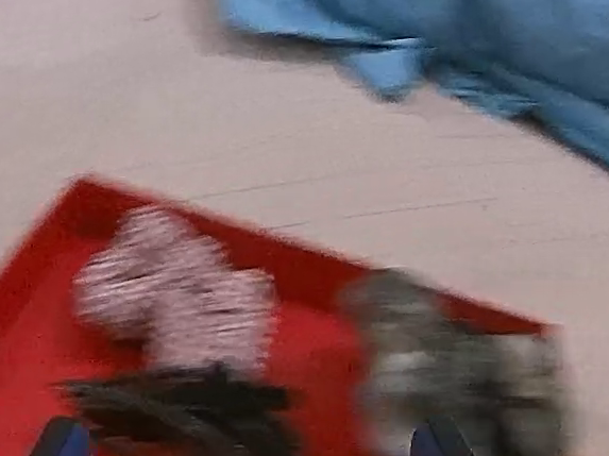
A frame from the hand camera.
Relative to the plaid scrunchie @ x=169, y=292, is the grey scrunchie @ x=455, y=383 up or down in the image?
Down.
Which horizontal direction must the plaid scrunchie @ x=169, y=292 itself travel to be centred in the picture?
Right.
Quick check: is the plaid scrunchie @ x=169, y=292 less than 100 millimetres wide?
Yes.
Getting the grey scrunchie @ x=455, y=383 to the plaid scrunchie @ x=169, y=292 means moving it which way on screen, right or left?
Left.
